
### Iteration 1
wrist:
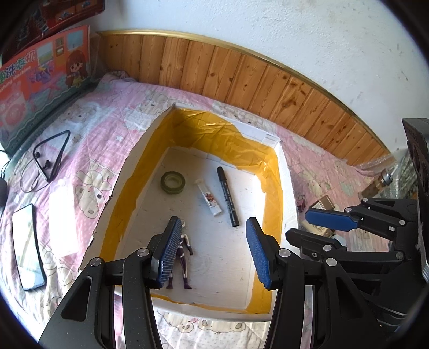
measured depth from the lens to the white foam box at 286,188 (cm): 24

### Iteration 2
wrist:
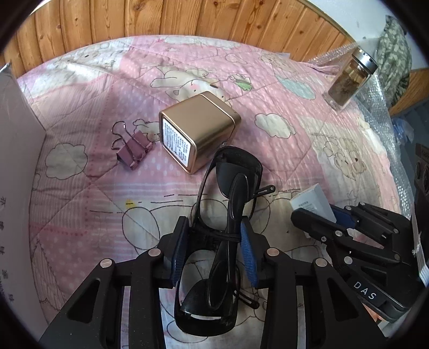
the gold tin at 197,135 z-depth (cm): 11
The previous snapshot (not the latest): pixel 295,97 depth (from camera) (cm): 49
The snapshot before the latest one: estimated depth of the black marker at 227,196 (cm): 32
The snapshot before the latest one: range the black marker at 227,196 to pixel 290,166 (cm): 26
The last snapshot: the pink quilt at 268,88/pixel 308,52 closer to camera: pink quilt at 268,88
